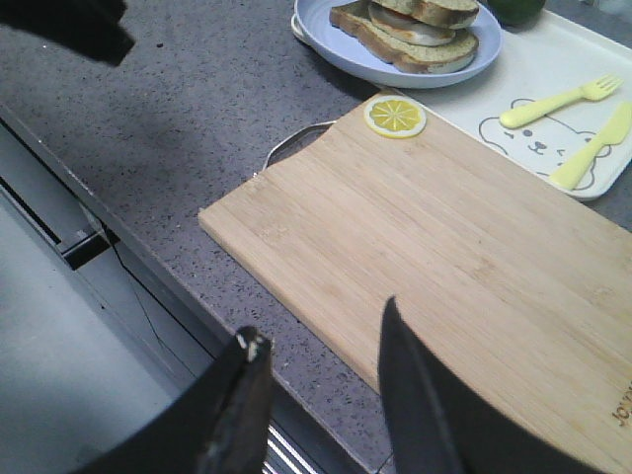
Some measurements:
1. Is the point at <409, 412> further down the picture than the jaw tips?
Yes.
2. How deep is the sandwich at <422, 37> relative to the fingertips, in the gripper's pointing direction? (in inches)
16.9 in along the approach axis.
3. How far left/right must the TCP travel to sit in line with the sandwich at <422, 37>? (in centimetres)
Around 10.3 cm right.
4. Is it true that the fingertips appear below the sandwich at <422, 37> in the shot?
Yes.
